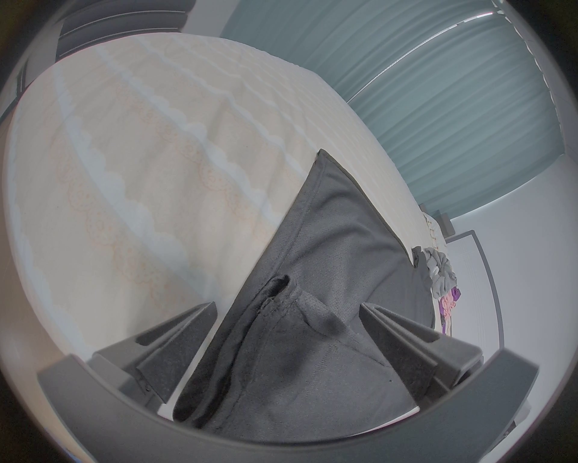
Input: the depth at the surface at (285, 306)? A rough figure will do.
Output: 10cm
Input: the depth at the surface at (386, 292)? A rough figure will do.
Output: 20cm
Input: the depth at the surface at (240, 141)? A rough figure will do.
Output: 13cm
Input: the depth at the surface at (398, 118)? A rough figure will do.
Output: 100cm
